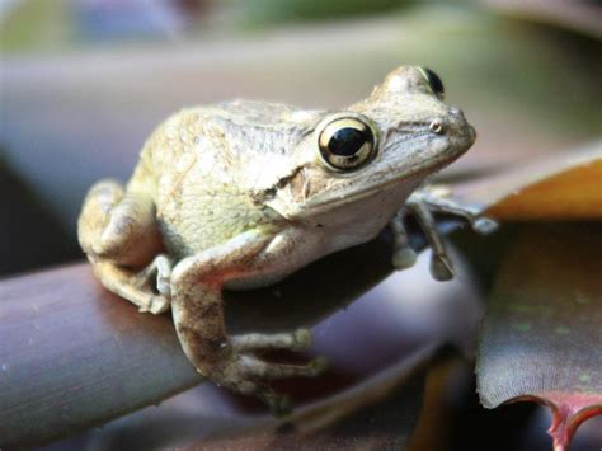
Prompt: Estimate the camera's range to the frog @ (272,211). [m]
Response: 0.136 meters

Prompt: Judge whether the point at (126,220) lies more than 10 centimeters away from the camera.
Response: yes

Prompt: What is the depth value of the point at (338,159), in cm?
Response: 12.8 centimeters

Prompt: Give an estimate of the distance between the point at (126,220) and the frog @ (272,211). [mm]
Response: 20 millimeters

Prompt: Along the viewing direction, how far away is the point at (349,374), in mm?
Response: 142 millimeters

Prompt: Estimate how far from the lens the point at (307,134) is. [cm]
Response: 13.2 centimeters

